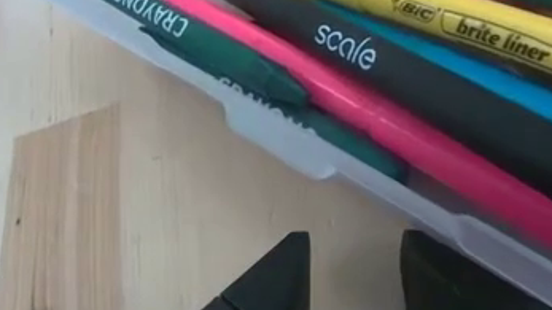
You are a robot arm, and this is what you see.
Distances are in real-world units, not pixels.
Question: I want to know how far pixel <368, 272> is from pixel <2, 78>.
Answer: About 14.9 cm apart.

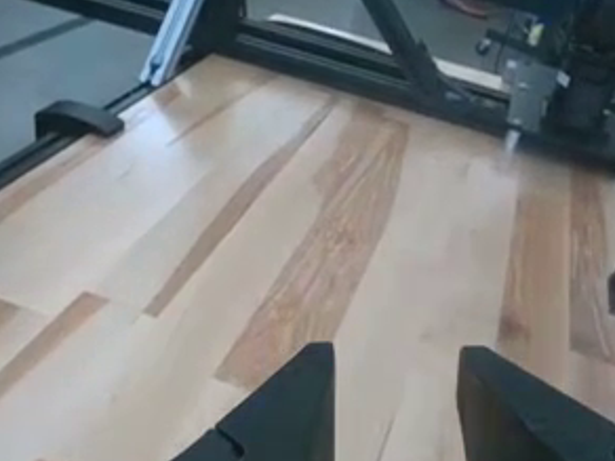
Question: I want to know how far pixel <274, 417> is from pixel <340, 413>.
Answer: About 26.1 cm apart.

